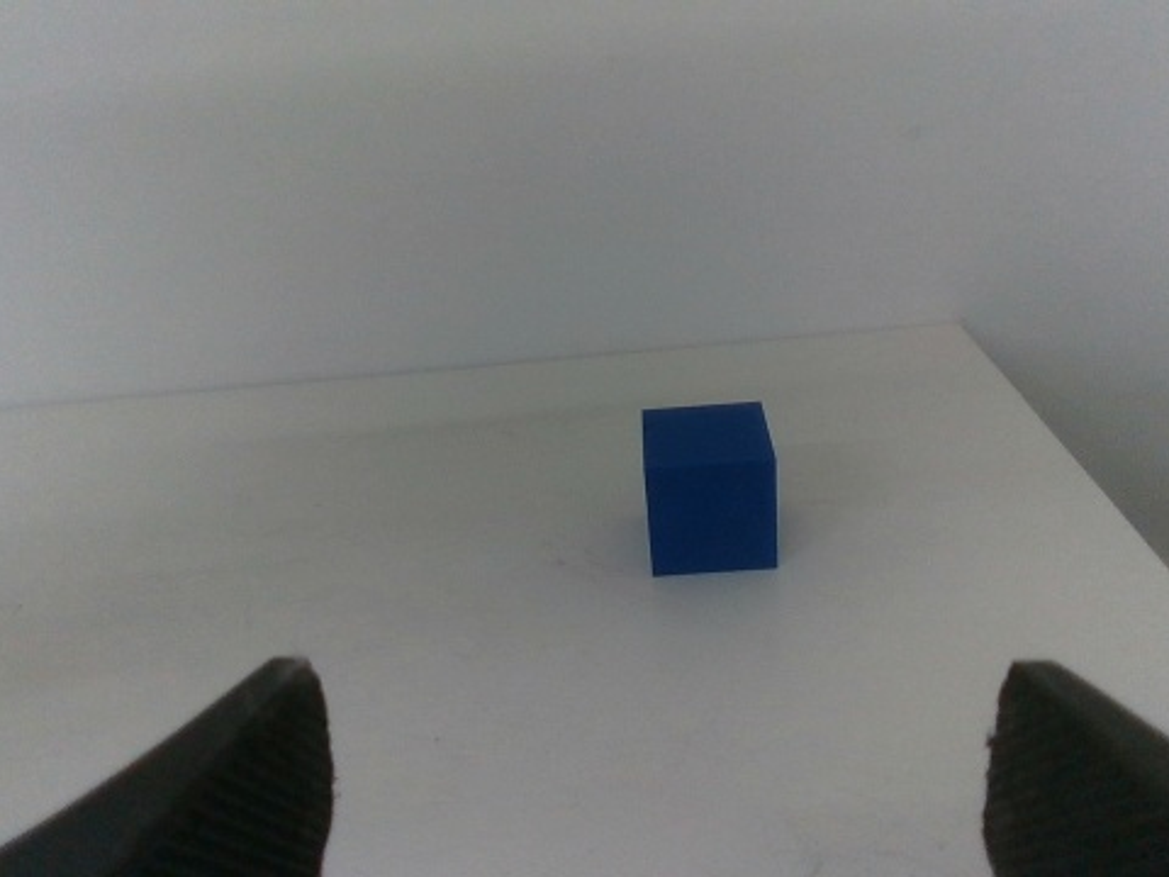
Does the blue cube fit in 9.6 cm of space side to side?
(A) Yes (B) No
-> (A)
